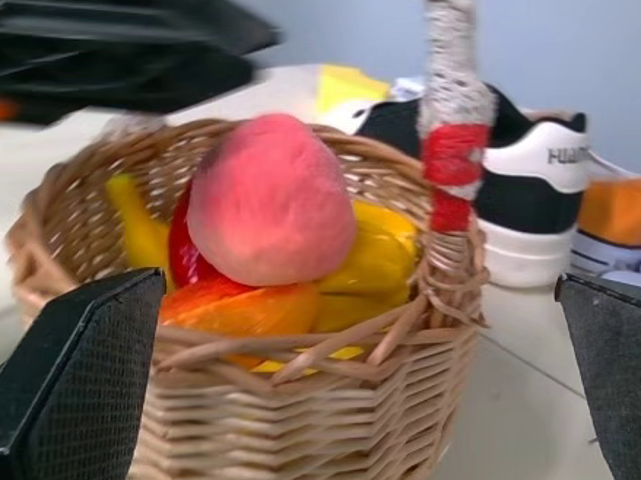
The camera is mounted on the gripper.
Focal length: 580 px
camera range gap the peach at pixel x=269, y=202 over the spot at pixel x=434, y=130: 2.1 in
sensor-to-spot at pixel x=437, y=269 distance: 7.3 in
the spot at pixel x=434, y=130 ↔ the spot at pixel x=219, y=312 distance: 4.4 in
depth reading for the spot at pixel x=472, y=247: 7.4 in
